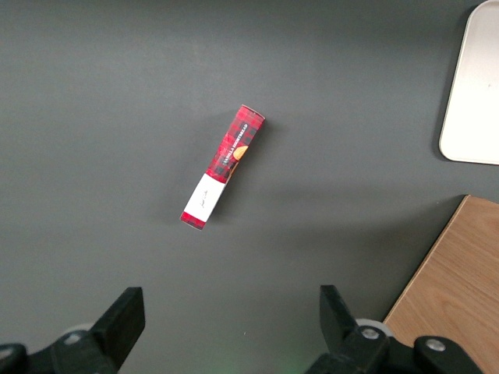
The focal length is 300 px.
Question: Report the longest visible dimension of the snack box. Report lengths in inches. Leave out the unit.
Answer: 8.3

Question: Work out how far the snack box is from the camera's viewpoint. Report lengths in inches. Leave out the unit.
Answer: 18.4

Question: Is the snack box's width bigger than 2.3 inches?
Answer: no

